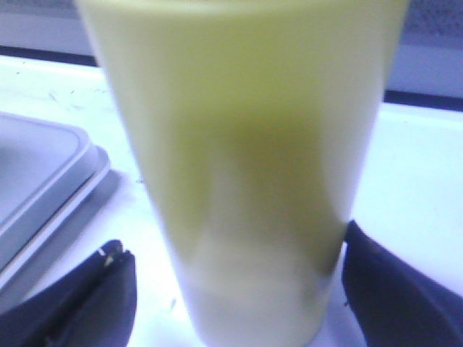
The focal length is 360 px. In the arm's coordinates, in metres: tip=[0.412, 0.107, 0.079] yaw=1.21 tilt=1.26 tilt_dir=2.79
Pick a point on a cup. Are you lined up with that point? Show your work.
Cup: pixel (248, 100)
Where the gripper would land if lowered vertically: (245, 345)
Gap right in the image ≈ 0.004 m
Gap up in the image ≈ -0.014 m (as if seen from straight overhead; perspective puts the point's pixel above the landing spot)
Image right, in the arm's axes = (cos(yaw), sin(yaw)) = (cos(1.21), sin(1.21)) = (0.353, 0.936)
Image up, in the arm's axes = (-sin(yaw), cos(yaw)) = (-0.936, 0.353)
Move = gap right * image right + gap up * image up = 0.004 * (0.353, 0.936) + (-0.014) * (-0.936, 0.353) = (0.015, -0.001) m
Goal = tip + move = (0.412, 0.107) + (0.015, -0.001) = (0.427, 0.106) m
Length of the move = sqrt(0.015^2 + (-0.001)^2) = 0.015 m
Lined up (within 0.02 m)? 0.015 < 0.02, so yes
